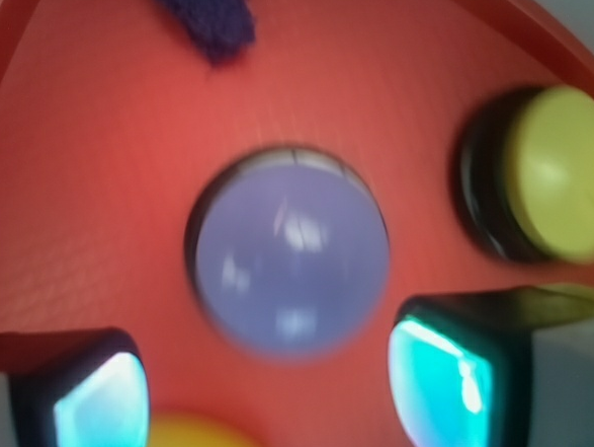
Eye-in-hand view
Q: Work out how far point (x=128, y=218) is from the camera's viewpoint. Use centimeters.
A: Around 13.9 cm.
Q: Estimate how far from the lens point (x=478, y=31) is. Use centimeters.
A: Around 16.0 cm.
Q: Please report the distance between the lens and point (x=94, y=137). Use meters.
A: Around 0.136 m.
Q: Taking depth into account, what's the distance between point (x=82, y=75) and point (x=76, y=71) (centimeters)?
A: Around 0.3 cm.
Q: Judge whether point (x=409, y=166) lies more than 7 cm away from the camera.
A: Yes.
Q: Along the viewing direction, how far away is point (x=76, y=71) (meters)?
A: Around 0.133 m.
